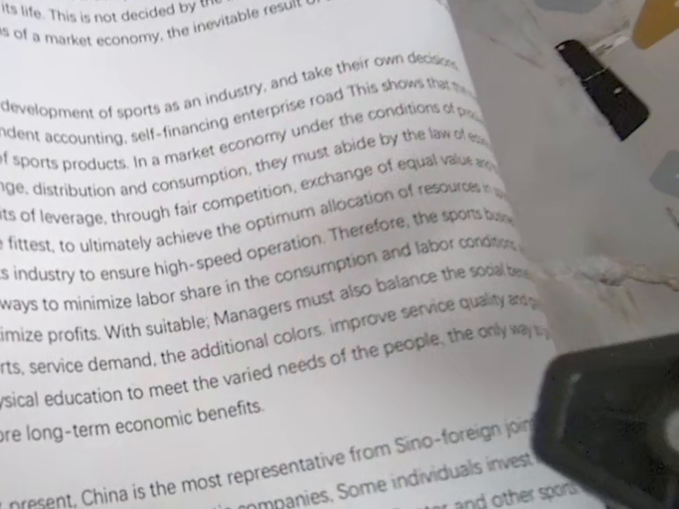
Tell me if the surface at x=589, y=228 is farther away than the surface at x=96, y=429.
Yes

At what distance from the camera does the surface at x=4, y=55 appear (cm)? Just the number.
14.4

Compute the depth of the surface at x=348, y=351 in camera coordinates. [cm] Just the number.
16.4

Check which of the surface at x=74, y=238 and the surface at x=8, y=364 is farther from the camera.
surface at x=74, y=238

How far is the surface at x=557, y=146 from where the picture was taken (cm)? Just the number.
31.6

